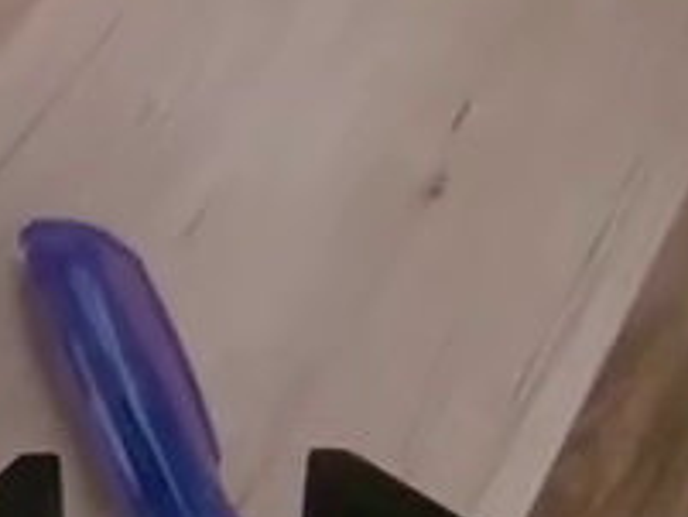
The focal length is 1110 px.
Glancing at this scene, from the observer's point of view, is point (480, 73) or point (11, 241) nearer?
point (11, 241)

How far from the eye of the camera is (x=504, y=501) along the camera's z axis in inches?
5.61

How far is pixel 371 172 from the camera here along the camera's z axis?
5.93 inches

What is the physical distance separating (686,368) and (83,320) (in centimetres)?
8.0

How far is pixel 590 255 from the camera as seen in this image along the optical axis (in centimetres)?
15.8

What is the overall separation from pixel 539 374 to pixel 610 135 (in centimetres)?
3.7

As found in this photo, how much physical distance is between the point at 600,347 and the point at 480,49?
0.044 m

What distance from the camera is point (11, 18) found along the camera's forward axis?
14.0 cm

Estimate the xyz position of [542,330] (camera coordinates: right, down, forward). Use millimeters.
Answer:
(24, 9, 152)

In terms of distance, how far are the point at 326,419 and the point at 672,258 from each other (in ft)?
0.179

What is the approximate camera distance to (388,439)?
0.458 ft

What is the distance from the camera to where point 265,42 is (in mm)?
151

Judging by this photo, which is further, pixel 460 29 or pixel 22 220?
pixel 460 29

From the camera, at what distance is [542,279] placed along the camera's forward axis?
6.07 inches

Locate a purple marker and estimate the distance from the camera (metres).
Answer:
(152, 443), 0.123 metres

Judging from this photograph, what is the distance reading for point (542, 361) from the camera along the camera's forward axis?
0.493 feet

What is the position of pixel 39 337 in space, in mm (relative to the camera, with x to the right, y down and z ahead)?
(-36, 9, 128)

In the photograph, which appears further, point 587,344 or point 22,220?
point 587,344
